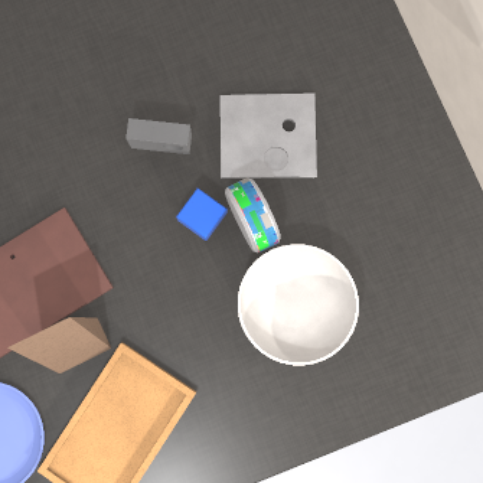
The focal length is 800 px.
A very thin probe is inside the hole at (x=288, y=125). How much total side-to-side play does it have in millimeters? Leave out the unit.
16
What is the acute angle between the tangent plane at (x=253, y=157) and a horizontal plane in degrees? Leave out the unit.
0
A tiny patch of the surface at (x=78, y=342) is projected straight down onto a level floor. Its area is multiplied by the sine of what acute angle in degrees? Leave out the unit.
13
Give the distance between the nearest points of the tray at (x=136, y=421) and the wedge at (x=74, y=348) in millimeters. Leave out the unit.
8
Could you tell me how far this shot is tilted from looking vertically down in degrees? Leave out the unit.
6
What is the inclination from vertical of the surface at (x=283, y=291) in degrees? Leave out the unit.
88
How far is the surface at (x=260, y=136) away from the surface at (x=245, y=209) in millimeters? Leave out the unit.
128
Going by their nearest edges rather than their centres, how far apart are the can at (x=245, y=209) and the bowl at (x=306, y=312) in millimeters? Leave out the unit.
6
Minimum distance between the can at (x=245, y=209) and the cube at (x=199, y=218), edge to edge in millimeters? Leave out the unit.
6
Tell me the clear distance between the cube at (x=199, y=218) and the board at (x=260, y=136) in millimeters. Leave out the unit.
31
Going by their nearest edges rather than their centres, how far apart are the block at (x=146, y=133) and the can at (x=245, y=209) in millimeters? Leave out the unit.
68
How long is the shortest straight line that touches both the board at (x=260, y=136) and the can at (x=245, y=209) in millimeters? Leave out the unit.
17
